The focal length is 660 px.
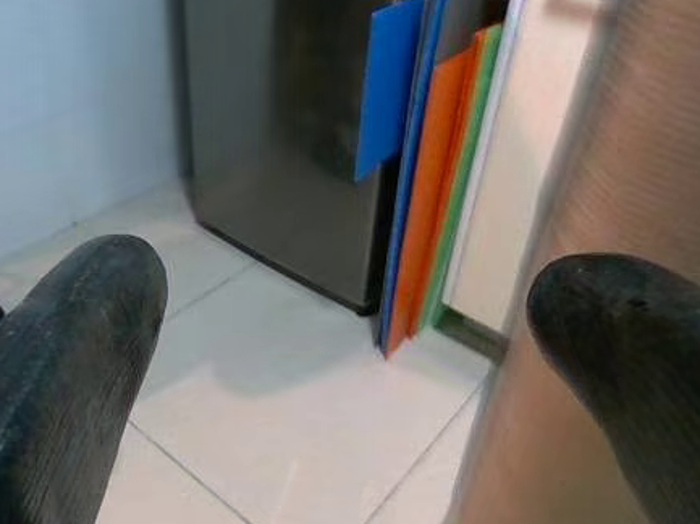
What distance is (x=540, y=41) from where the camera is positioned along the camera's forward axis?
2.841ft

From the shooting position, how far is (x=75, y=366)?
0.220ft

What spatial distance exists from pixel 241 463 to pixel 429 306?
41.5cm

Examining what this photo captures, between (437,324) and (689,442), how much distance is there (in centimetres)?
114.6

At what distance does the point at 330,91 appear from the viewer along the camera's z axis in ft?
3.311

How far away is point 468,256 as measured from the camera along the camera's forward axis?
107.7cm

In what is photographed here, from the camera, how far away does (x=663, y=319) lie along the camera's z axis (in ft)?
0.264

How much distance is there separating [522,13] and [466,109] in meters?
0.147

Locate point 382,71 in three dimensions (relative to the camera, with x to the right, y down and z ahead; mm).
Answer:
(41, -251, 860)

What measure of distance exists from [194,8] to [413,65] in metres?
0.457

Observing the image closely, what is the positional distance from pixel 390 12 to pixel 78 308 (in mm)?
822

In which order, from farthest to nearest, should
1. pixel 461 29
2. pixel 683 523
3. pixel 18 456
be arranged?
pixel 461 29 → pixel 683 523 → pixel 18 456

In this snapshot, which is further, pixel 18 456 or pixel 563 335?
pixel 563 335

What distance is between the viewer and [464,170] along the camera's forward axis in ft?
3.282

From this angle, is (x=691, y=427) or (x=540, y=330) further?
(x=540, y=330)

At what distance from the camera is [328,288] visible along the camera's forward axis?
1219 mm

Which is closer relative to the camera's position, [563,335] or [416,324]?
[563,335]

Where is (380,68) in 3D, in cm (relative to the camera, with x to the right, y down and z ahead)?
(3.9, -25.5, 85.7)

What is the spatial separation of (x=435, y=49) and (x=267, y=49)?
12.54 inches

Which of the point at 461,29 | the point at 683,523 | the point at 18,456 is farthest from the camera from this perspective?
the point at 461,29

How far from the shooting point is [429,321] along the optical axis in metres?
1.180

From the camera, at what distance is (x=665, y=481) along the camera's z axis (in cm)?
8.1

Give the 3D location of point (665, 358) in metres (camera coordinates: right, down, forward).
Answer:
(0.036, 0.011, 0.079)
